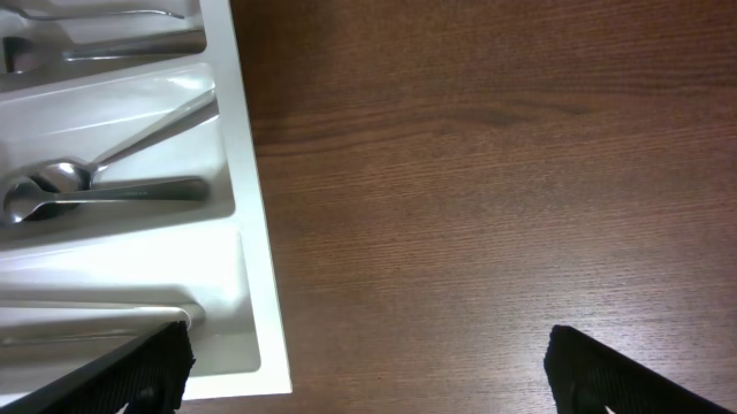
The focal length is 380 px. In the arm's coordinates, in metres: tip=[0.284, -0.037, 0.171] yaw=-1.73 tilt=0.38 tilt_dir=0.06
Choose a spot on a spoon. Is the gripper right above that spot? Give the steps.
Spoon: pixel (27, 196)
Going straight down, the gripper lands at: (387, 238)
Gap right in the image: about -0.288 m
Gap up in the image: about 0.029 m
Image right, in the arm's axes = (cos(yaw), sin(yaw)) = (cos(-1.73), sin(-1.73)) = (-0.159, -0.987)
Image up, in the arm's axes = (-sin(yaw), cos(yaw)) = (0.987, -0.159)
Move = gap right * image right + gap up * image up = -0.288 * (-0.159, -0.987) + 0.029 * (0.987, -0.159) = (0.074, 0.280) m
Goal = tip + move = (0.284, -0.037) + (0.074, 0.280) = (0.358, 0.243) m
Length of the move = sqrt(0.074^2 + 0.280^2) = 0.290 m
Lined up (within 0.02 m)? 0.290 >= 0.02, so no
